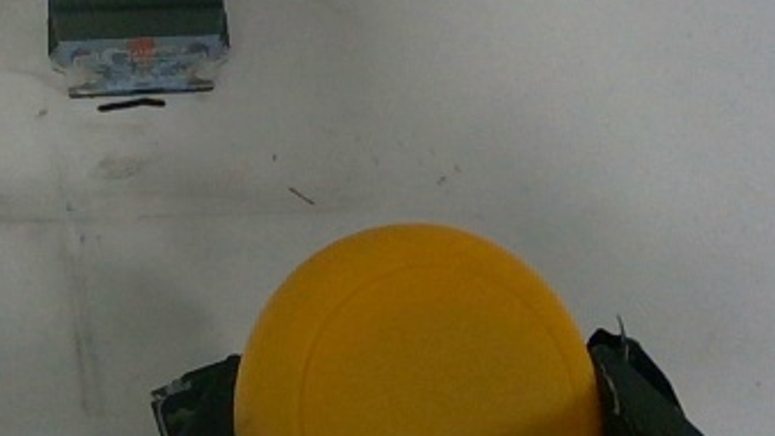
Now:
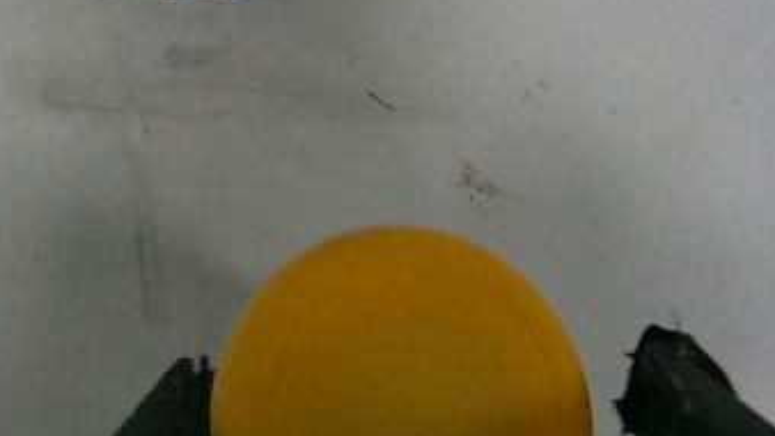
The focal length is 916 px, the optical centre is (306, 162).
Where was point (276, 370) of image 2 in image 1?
moved
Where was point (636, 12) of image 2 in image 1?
[547, 93]
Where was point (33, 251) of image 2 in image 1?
out of view
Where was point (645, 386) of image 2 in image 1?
on the gripper
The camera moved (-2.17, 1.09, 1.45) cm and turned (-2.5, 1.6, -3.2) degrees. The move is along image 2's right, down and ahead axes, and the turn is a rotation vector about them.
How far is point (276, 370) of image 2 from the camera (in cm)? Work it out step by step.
Same point in image 1: it moved, so can't triangulate
Depth by eye ≈ 8.8 cm
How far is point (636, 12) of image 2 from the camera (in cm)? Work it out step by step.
Same point in image 1: (547, 93)
Lens distortion: small
Without the rotation = (547, 93) rotated by (2.5, -1.6, 3.2) degrees = (525, 66)
Shift in x = 525 − 636 = -111 px
Pixels from centre = 525 − 306 = 219 px
Depth = (focal length × move right − pixels from centre × move ahead) / shift = (916 × (-2.17) − 219 × 1.45) / (-111) = (-1987.72 − 317.55) / (-111) = -2305.27 / (-111) = 20.8 cm
